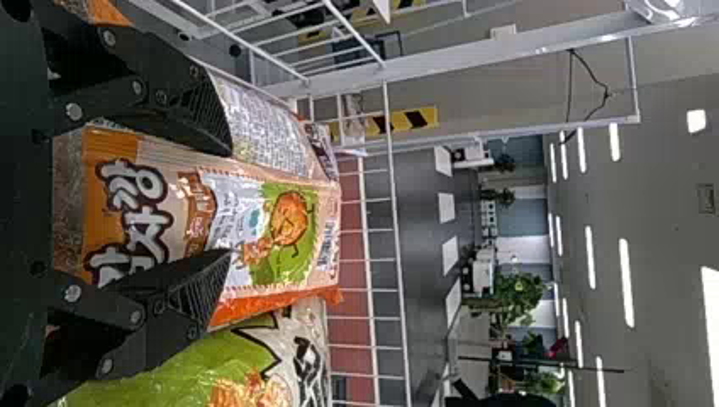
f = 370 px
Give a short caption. Gripper grasping a Korean snack bag
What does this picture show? A black gripper holds an orange snack bag with Korean writing beside a green bag, with a white wire rack and a bright indoor space beyond.
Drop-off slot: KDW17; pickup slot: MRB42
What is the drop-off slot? The drop-off slot is KDW17.
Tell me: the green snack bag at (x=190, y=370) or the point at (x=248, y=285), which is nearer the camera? the green snack bag at (x=190, y=370)
